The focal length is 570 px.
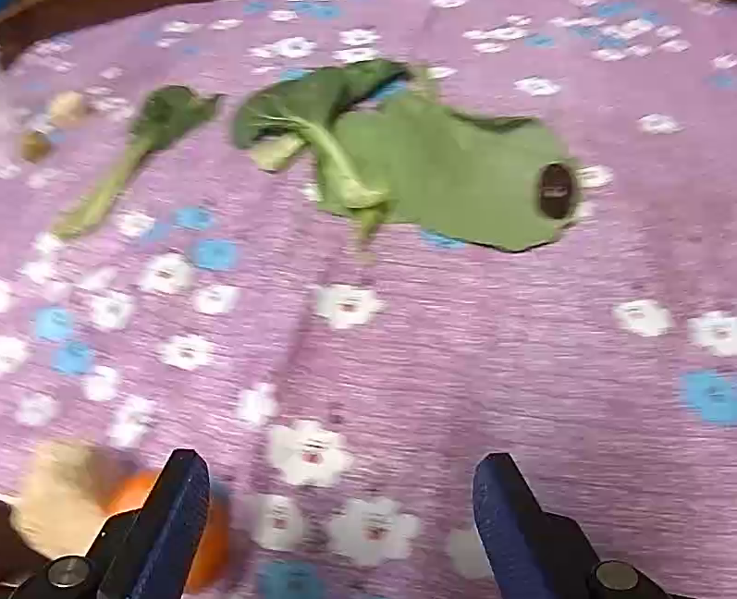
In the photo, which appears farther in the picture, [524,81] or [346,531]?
[524,81]

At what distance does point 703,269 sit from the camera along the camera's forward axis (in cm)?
21.5

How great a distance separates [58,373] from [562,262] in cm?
21.8

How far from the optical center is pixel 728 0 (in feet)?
3.07

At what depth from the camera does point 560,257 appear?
22.9 centimetres

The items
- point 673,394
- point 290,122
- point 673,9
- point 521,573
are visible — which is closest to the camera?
point 521,573

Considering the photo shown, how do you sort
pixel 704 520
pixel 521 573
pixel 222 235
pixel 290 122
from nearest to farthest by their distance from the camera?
pixel 521 573 < pixel 704 520 < pixel 222 235 < pixel 290 122

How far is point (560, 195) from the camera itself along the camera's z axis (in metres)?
0.24

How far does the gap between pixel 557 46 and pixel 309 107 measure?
0.668ft

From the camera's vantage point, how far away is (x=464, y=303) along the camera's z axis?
217mm

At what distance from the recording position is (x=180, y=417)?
0.634 ft

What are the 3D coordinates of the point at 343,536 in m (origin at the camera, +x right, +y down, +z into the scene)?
(-0.007, 0.071, 0.159)

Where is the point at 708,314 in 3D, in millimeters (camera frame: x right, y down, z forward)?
(137, 5, 199)

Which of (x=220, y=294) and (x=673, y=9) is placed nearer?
(x=220, y=294)

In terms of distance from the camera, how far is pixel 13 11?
42.74 inches

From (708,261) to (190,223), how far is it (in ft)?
0.80

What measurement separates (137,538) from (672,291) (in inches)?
8.31

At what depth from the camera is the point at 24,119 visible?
0.42 meters

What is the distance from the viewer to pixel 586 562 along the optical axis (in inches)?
3.23

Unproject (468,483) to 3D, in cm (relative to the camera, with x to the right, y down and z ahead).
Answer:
(3.1, 5.7, 16.7)

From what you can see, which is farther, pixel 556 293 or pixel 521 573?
pixel 556 293

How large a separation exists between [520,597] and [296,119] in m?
0.28

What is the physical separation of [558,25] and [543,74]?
0.339 feet
